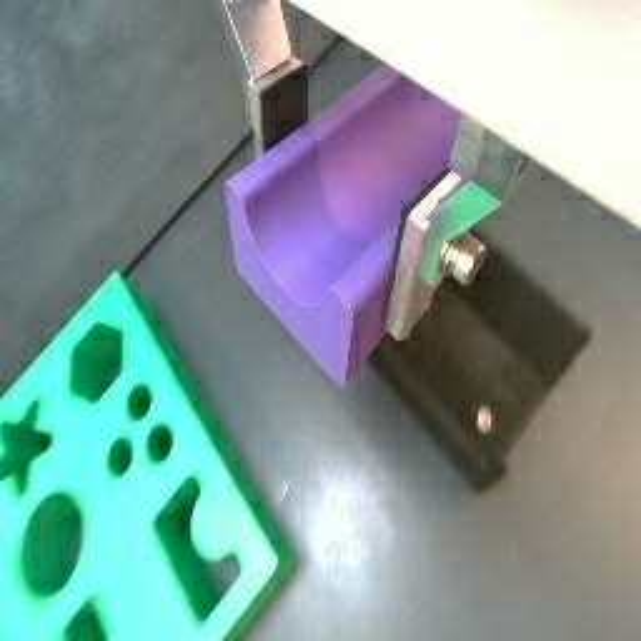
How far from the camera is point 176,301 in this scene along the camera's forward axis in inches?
14.68

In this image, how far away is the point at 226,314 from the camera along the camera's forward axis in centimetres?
35.7

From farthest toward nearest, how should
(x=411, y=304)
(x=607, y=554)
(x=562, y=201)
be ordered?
(x=562, y=201) > (x=607, y=554) > (x=411, y=304)

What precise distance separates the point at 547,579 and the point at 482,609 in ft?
0.144

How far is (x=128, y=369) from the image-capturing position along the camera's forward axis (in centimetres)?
30.3

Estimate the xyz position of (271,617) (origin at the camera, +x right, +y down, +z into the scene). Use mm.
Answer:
(-29, 157, 277)

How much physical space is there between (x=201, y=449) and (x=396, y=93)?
207 millimetres

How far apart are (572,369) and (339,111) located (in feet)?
0.761

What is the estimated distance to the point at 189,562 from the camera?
27.4 cm

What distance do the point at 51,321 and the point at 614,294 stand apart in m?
0.486

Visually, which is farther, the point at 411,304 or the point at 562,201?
the point at 562,201

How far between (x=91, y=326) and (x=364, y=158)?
26.3cm

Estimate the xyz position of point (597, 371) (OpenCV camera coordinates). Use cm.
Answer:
(20.3, 2.6, 27.8)

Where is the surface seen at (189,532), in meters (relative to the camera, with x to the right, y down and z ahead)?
(-0.094, 0.119, 0.295)

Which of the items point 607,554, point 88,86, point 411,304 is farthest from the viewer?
point 88,86

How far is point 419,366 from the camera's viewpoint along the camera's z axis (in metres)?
0.299

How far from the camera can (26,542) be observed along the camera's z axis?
0.284 metres

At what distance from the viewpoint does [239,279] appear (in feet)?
1.199

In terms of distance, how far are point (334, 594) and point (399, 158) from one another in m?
0.222

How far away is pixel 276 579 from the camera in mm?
263

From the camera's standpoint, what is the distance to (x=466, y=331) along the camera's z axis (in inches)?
11.79

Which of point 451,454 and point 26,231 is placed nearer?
point 451,454

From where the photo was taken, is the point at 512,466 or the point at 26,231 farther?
the point at 26,231
